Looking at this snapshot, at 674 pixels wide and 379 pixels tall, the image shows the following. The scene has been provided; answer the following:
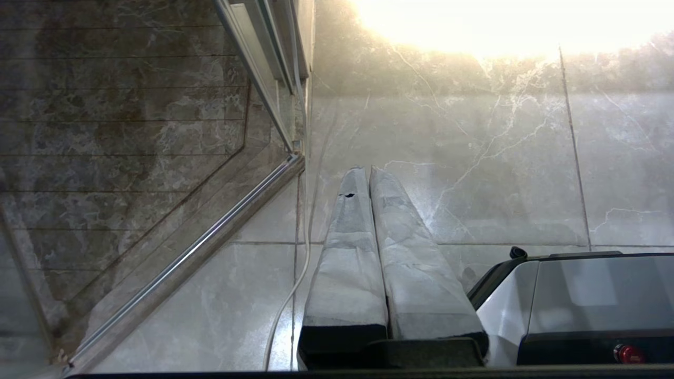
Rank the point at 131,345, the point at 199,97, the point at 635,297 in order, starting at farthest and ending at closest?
the point at 199,97, the point at 131,345, the point at 635,297

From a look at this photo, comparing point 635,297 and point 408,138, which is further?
point 408,138

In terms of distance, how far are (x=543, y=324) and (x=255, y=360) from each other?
16.94 inches

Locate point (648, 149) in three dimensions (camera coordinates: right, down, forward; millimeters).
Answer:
(588, -78, 640)

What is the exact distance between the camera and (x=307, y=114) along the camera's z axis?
0.659 m

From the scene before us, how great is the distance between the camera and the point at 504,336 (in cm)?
36.8

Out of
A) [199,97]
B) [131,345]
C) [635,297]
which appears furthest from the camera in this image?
[199,97]

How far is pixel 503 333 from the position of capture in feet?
1.210

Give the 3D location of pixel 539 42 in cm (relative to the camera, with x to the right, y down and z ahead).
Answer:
(41.3, -30.2, 69.2)

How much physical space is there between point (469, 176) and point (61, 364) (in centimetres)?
75.1

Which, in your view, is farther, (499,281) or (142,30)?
(142,30)

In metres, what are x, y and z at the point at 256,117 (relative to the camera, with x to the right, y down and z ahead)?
(-0.155, -0.143, 0.661)

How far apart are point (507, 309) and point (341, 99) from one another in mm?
472

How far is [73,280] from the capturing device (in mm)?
600

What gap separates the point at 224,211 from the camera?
0.604 metres

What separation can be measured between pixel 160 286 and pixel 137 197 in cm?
17.2

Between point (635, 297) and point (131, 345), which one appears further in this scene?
point (131, 345)

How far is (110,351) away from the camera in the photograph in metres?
0.570

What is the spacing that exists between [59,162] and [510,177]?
2.781ft

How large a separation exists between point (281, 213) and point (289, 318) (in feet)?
0.604

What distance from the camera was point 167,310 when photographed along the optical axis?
586 millimetres

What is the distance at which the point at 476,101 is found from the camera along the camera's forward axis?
0.666 meters

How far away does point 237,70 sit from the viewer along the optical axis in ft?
2.256
